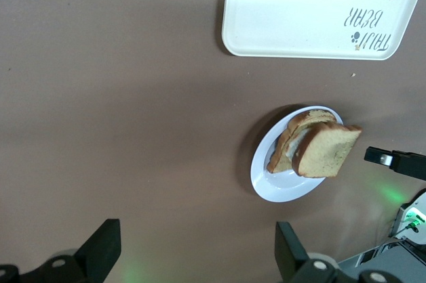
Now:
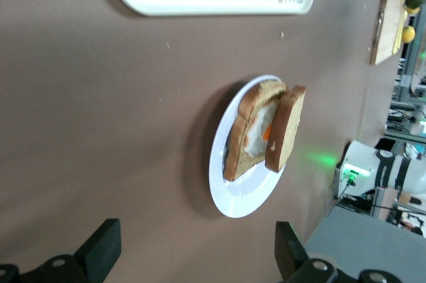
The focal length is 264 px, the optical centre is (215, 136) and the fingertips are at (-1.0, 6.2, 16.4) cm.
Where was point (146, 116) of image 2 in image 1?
[222, 112]
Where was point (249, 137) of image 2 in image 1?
[290, 146]
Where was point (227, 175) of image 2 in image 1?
[268, 167]
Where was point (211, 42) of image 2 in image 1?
[281, 75]
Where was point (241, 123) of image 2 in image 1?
[286, 135]
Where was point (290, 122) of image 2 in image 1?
[319, 143]
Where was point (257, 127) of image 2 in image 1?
[298, 141]
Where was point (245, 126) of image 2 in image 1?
[289, 137]
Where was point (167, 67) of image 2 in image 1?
[244, 86]
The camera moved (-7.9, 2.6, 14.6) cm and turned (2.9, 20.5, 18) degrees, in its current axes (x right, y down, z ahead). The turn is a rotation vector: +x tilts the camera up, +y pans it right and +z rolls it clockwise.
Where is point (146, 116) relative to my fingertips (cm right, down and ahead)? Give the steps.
Same point in image 1: (222, 112)
Lens distortion: small
With the camera's turn undone = (222, 112) rotated by (-2.9, -20.5, -18) degrees = (120, 139)
Disparity in x = 120 − 146 = -26 px
Pixels from centre = 120 − 215 = -95 px
Depth = (focal length × move right − pixels from centre × move ahead) ÷ disparity = (264 × (-7.9) − (-95) × 14.6) ÷ (-26) = (-2085.6 − (-1387)) ÷ (-26) = -698.6 ÷ (-26) = 26.9 cm
Right of the camera = (x − centre x) × depth ÷ focal length = (146 − 215) × 26.9 ÷ 264 = -7.0 cm
Down from the camera = (y − centre y) × depth ÷ focal length = (116 − 136) × 26.9 ÷ 264 = -2.0 cm
From the fingertips = (right, down, depth) − fingertips = (-7.0, -2.0, 26.9) − (-1.0, 6.2, 16.4) = (-6.0, -8.2, 10.5) cm
Between the fingers? no
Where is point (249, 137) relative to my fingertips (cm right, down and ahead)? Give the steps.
Same point in image 1: (290, 146)
Lens distortion: small
With the camera's turn undone = (290, 146) rotated by (-2.9, -20.5, -18) degrees = (197, 150)
Disparity in x = 197 − 249 = -52 px
Pixels from centre = 197 − 215 = -18 px
Depth = (focal length × move right − pixels from centre × move ahead) ÷ disparity = (264 × (-7.9) − (-18) × 14.6) ÷ (-52) = (-2085.6 − (-262.8)) ÷ (-52) = -1822.8 ÷ (-52) = 35.1 cm
Right of the camera = (x − centre x) × depth ÷ focal length = (249 − 215) × 35.1 ÷ 264 = 4.5 cm
Down from the camera = (y − centre y) × depth ÷ focal length = (137 − 136) × 35.1 ÷ 264 = 0.1 cm
From the fingertips = (right, down, depth) − fingertips = (4.5, 0.1, 35.1) − (-1.0, 6.2, 16.4) = (5.5, -6.1, 18.7) cm
Between the fingers? no
